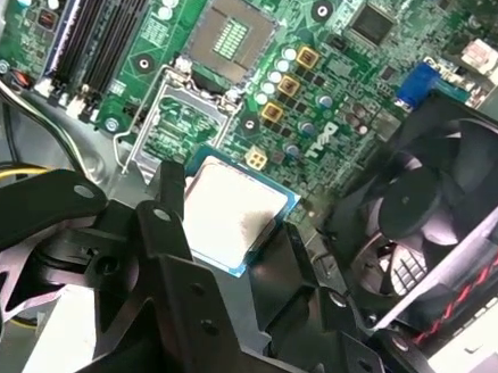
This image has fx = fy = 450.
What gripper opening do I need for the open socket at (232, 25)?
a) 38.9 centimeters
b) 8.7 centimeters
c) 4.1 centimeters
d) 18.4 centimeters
c
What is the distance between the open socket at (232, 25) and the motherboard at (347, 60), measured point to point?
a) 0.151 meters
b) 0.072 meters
b
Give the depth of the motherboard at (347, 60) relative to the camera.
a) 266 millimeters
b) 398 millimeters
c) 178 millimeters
a
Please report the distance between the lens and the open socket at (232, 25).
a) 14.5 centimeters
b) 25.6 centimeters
b
